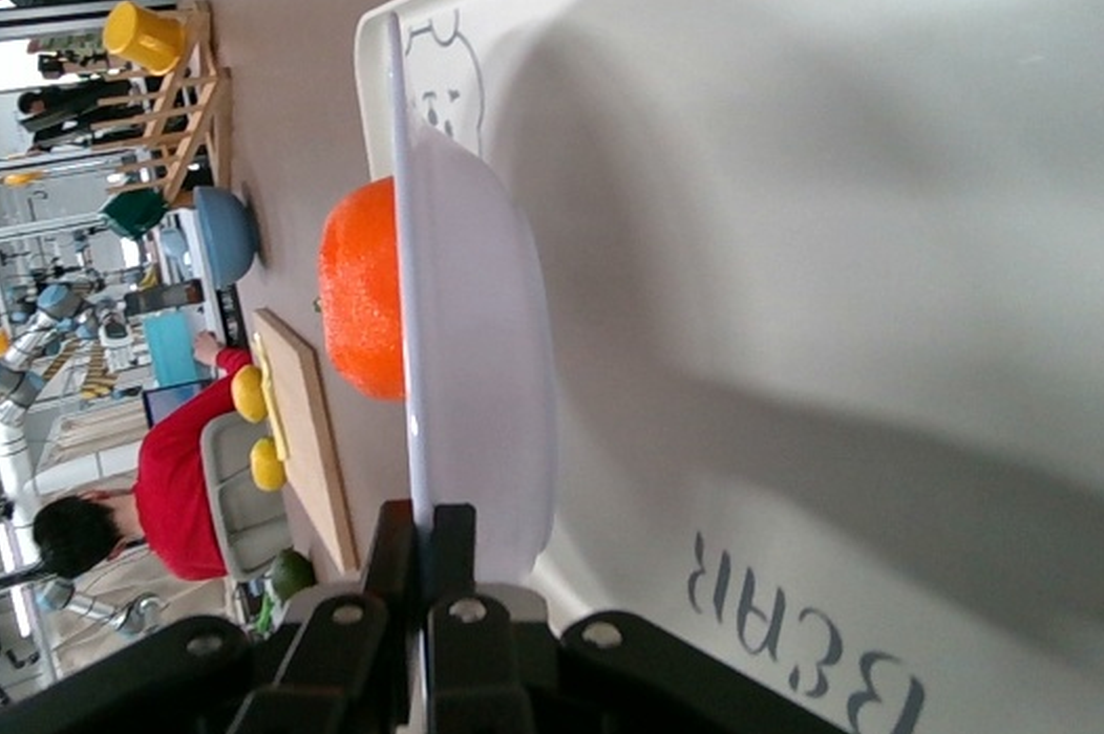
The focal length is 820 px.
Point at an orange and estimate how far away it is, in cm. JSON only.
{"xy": [359, 256], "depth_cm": 23.0}
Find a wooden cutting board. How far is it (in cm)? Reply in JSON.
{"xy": [294, 365], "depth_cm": 84.8}
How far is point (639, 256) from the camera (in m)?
0.242
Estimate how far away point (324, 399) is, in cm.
80.7
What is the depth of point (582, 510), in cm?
31.0
